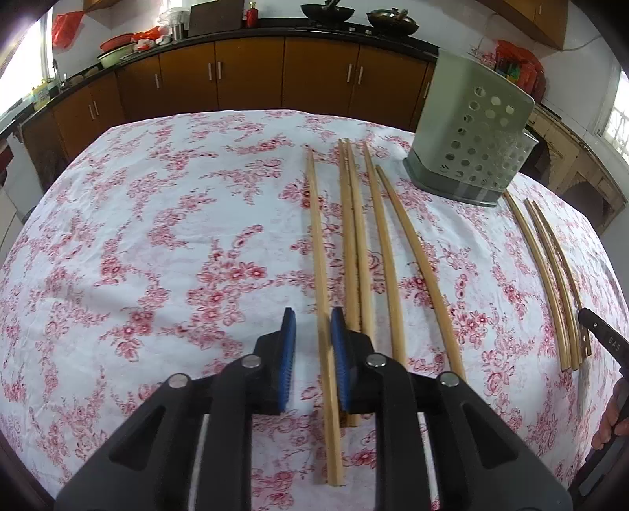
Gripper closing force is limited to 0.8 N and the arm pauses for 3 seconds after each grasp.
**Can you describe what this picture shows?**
Several wooden chopsticks and a pale green perforated holder sit on a table with a pink floral tablecloth in a kitchen, with black gripper jaws in the foreground.

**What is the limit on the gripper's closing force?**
The closing force is limited to 0.8 N.

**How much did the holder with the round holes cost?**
Can't tell from the photo.

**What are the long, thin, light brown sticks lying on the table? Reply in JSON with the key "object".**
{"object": "chopsticks"}

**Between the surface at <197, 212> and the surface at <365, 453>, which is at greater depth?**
The surface at <197, 212>

